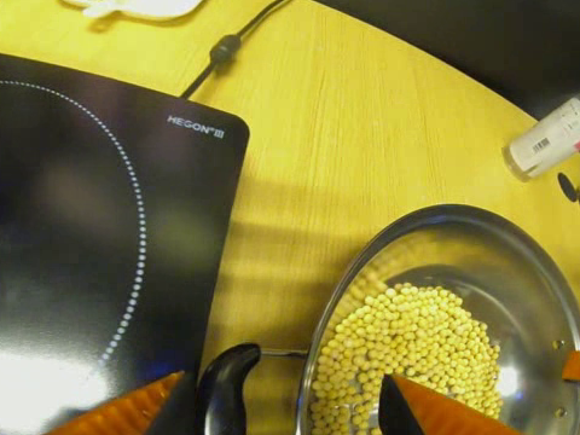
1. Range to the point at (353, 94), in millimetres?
392
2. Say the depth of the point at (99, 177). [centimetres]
17.9
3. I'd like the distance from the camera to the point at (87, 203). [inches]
6.7
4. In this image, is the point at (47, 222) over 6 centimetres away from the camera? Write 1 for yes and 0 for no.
1
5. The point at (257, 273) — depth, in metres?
0.263
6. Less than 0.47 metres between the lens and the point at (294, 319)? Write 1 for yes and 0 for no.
1
